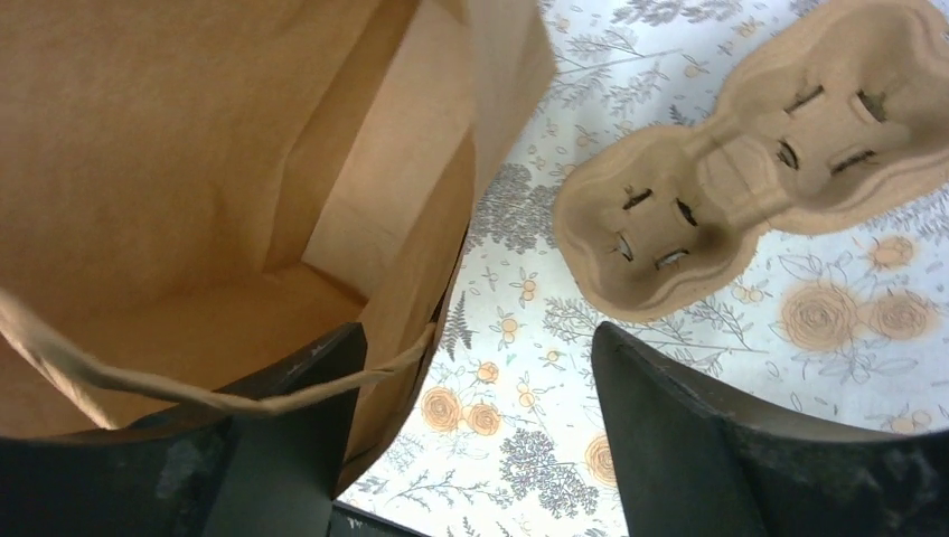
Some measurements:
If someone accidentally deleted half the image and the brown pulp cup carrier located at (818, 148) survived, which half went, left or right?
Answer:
left
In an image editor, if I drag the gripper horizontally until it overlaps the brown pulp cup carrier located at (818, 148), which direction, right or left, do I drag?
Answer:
right
